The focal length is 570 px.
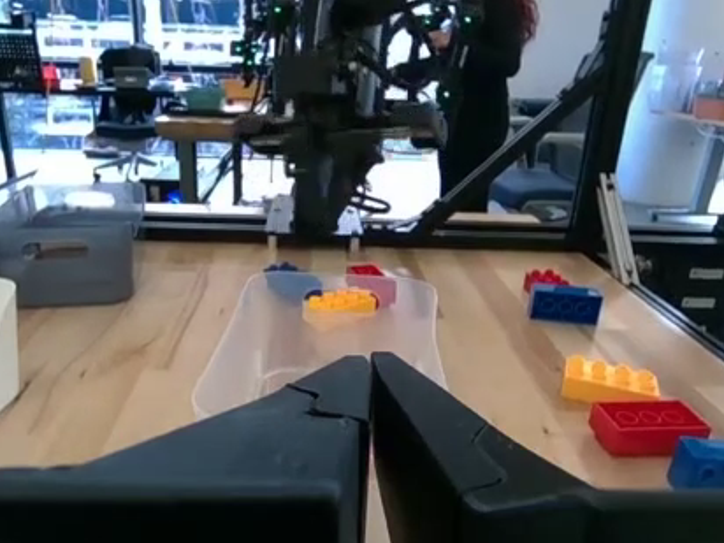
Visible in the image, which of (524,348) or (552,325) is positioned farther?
(552,325)

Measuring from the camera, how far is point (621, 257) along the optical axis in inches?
28.47

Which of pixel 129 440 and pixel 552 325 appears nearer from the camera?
pixel 129 440

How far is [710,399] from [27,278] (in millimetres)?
603

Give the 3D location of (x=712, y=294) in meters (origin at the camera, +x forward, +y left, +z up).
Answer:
(0.830, -0.486, -0.032)

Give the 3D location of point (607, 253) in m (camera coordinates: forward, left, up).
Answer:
(0.790, -0.326, 0.023)

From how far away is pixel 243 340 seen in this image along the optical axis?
0.50 meters

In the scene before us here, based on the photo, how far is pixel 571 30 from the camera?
3835 millimetres

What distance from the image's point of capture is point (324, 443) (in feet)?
0.21

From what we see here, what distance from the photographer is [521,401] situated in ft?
1.46

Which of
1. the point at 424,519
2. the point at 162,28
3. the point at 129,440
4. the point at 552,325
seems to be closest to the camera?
the point at 424,519

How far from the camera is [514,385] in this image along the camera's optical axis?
0.47 meters

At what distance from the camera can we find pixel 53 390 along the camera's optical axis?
0.41 m

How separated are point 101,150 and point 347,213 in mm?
3187

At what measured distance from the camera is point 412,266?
2.338ft

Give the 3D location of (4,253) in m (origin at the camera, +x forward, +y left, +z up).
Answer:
(0.499, 0.332, 0.016)

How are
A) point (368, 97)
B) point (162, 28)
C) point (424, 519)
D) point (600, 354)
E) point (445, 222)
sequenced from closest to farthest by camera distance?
point (424, 519) < point (368, 97) < point (600, 354) < point (445, 222) < point (162, 28)

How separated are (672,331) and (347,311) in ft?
1.06

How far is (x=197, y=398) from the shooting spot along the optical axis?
41.2cm

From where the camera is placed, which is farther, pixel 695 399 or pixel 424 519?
pixel 695 399

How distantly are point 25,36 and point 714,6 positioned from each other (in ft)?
14.13

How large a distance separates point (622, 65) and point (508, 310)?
0.35m

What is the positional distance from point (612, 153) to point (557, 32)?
3.52 metres
